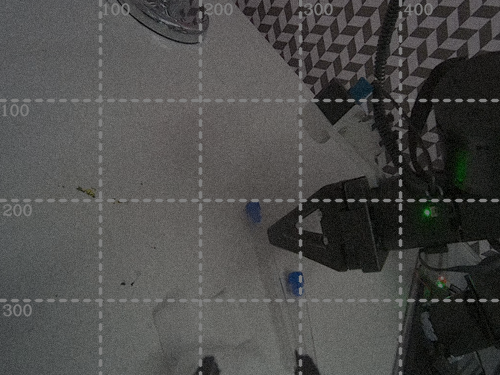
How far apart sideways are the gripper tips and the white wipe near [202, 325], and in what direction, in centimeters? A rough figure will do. Roughly 3cm left.
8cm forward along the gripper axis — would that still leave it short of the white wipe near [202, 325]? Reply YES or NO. YES.
